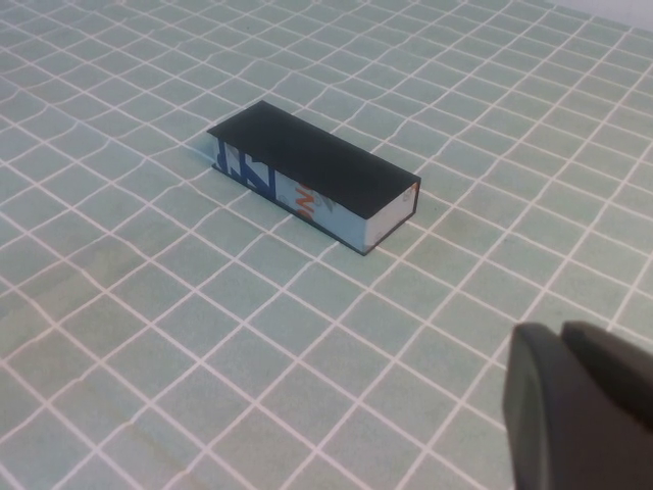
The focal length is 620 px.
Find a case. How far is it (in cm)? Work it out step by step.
Location: (315, 168)
Opposite edges: (211, 128), (403, 222)
Size in the image = √((403 − 211)² + (222 − 128)²) = 214 px
Real size ≈ 18.7 cm
Distance = focal length × real size ÷ size in the image = 620 × 18.7 ÷ 214 = 54.2 cm
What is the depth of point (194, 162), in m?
0.589
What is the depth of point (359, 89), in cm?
70.4
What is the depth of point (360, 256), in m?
0.499
